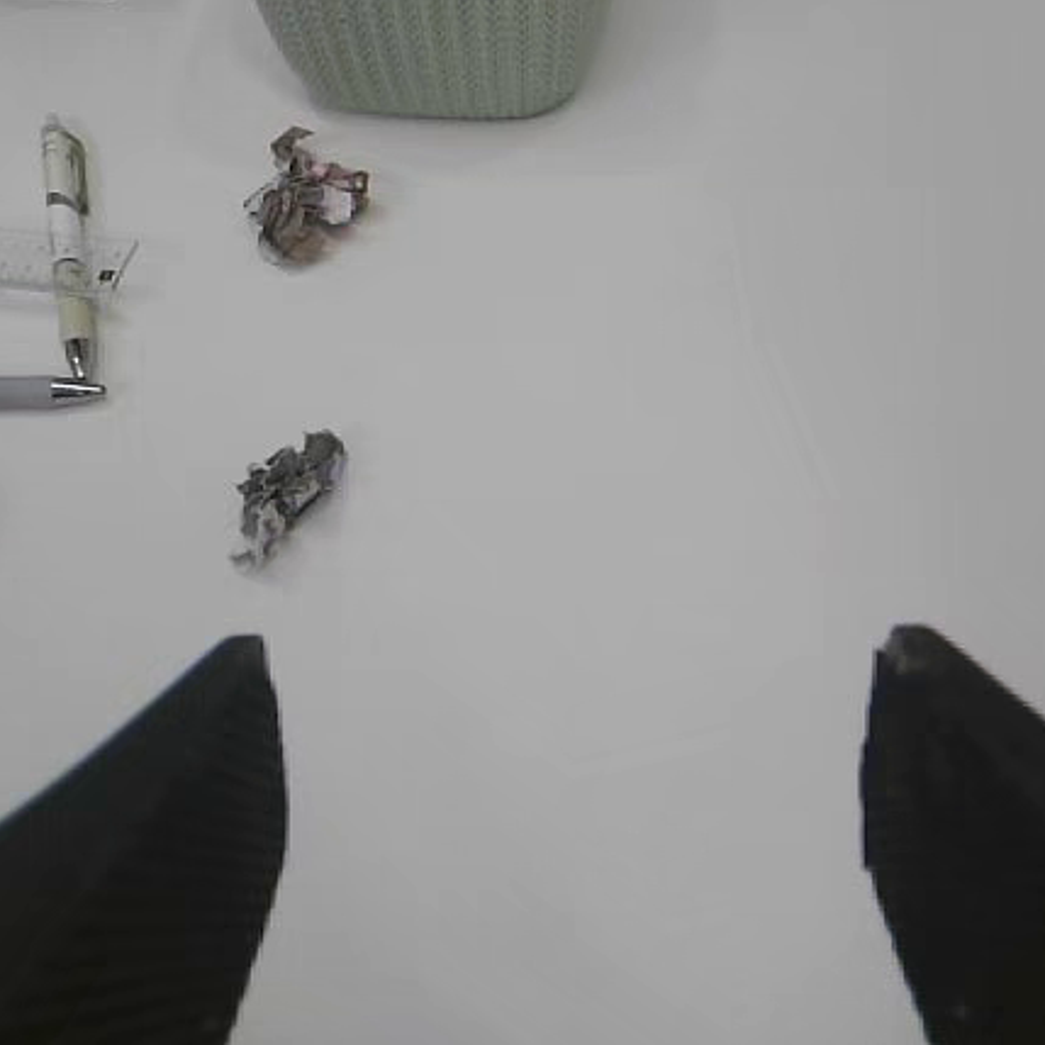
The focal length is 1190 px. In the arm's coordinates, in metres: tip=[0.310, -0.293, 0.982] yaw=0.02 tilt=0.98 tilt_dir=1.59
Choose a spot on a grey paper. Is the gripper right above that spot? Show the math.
Grey paper: at (288, 490)
Where the gripper would land: (558, 970)
Gap right in the image ~ -0.085 m
Gap up in the image ~ 0.142 m
Image right, in the arm's axes = (cos(yaw), sin(yaw)) = (cos(0.02), sin(0.02)) = (1.000, 0.020)
Image up, in the arm's axes = (-sin(yaw), cos(yaw)) = (-0.020, 1.000)
Move = gap right * image right + gap up * image up = -0.085 * (1.000, 0.020) + 0.142 * (-0.020, 1.000) = (-0.088, 0.140) m
Goal = tip + move = (0.310, -0.293) + (-0.088, 0.140) = (0.222, -0.153) m
Distance to move = sqrt((-0.088)**2 + 0.140**2) = 0.165 m
Lined up (within 0.02 m)? 0.165 >= 0.02, so no
